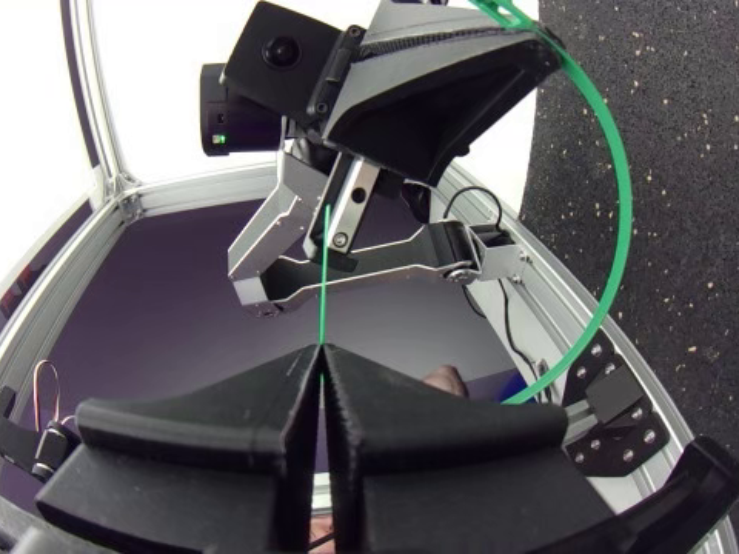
Which of the spot at (127,220) and the spot at (224,354) is the camera farther from? Reply in plain English. Answer: I'd go with the spot at (224,354).
Which of the spot at (536,248) and the spot at (424,343) is the camera farther from? Reply in plain English. Answer: I'd go with the spot at (424,343).
Which of the spot at (413,97) and the spot at (588,400) is the camera farther from? Reply in plain English. Answer: I'd go with the spot at (588,400).
Tell me how far into the scene the spot at (290,22) sits, measured from the camera. Round it. Reply in plain English. Answer: The spot at (290,22) sits about 0.12 m away.
Any idea how far the spot at (413,97) is from the spot at (290,22)? Round it. Reply in plain English. Answer: About 0.07 m.
